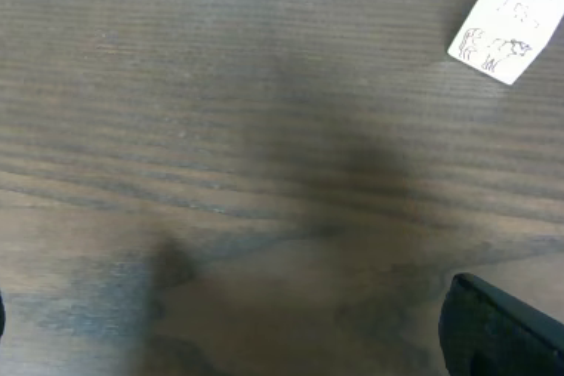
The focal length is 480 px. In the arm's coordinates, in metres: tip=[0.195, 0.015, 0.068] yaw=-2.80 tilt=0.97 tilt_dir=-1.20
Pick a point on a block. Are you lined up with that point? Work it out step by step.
Block: pixel (517, 14)
Where the gripper would land if lowered straight down: (223, 341)
Offset right in the image ≈ 0.119 m
Offset up in the image ≈ 0.118 m
Image right, in the arm's axes = (cos(yaw), sin(yaw)) = (cos(-2.80), sin(-2.80)) = (-0.942, -0.335)
Image up, in the arm's axes = (-sin(yaw), cos(yaw)) = (0.335, -0.942)
Move = offset right × image right + offset up × image up = 0.119 × (-0.942, -0.335) + 0.118 × (0.335, -0.942) = (-0.073, -0.151) m
Goal = tip + move = (0.195, 0.015) + (-0.073, -0.151) = (0.122, -0.136) m
Length of the move = √((-0.073)² + (-0.151)²) = 0.168 m
Lined up (within 0.02 m)? 0.168 ≥ 0.02, so no
